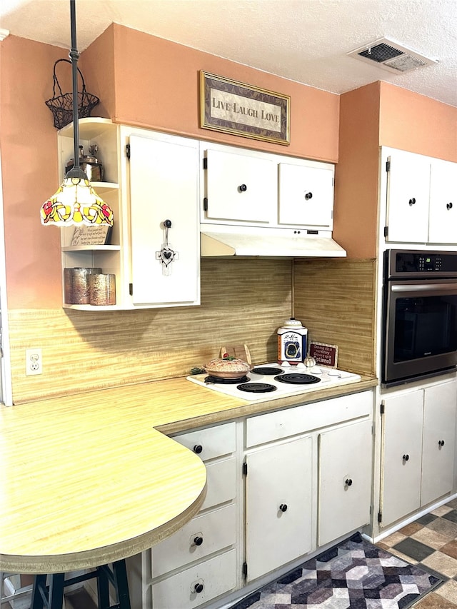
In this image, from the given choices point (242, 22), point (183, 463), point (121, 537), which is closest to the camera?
point (121, 537)

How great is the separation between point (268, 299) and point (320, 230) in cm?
53

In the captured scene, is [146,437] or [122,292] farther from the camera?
[122,292]

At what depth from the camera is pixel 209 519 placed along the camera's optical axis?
1947 mm

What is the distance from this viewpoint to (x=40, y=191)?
6.89 ft

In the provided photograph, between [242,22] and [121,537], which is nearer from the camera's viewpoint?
[121,537]

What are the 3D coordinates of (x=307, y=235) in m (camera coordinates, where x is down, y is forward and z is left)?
(-0.38, 2.65, -0.44)

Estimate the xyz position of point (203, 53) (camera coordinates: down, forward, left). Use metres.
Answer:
(-1.15, 2.18, 0.12)

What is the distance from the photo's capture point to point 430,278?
2.74m

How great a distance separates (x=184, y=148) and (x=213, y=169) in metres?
0.17

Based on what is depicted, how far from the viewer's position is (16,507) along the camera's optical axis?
1210mm

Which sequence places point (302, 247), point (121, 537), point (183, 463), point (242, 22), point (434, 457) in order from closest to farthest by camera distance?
point (121, 537), point (183, 463), point (242, 22), point (302, 247), point (434, 457)

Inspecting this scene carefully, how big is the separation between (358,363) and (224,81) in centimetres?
161

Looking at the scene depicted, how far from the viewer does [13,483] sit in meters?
1.34

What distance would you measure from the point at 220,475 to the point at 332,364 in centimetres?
109

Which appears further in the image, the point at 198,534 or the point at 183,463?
the point at 198,534

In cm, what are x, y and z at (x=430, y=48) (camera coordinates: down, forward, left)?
(-114, 211, -90)

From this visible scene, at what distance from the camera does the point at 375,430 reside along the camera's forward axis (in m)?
2.61

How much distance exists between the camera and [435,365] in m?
2.82

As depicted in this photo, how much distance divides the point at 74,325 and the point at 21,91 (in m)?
1.04

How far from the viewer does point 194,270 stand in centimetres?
223

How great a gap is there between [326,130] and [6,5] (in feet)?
5.43

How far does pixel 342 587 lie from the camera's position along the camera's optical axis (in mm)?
2221
